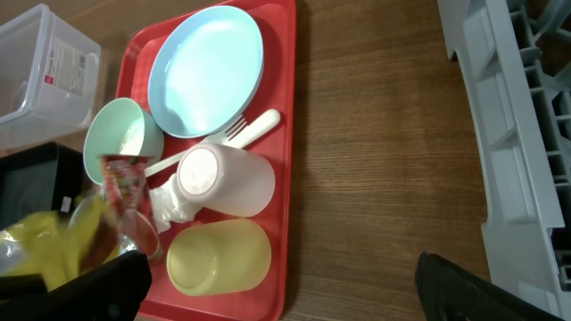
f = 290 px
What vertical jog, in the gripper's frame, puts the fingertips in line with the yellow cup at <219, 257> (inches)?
Down by 3.9 in.
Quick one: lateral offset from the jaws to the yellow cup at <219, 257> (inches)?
Left by 2.1 in.
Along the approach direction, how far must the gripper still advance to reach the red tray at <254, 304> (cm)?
~13.8 cm.
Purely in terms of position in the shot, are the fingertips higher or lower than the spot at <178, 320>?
Higher.
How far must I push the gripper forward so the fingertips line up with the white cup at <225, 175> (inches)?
~5.9 in.
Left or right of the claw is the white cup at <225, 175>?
Left.
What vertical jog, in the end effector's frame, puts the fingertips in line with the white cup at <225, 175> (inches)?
Down by 1.7 in.
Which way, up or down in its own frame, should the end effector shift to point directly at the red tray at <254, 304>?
Down.
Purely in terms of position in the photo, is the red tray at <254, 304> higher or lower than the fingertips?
Lower.
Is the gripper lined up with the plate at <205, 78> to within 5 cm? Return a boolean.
False
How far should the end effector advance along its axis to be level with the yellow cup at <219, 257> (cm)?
~11.0 cm.
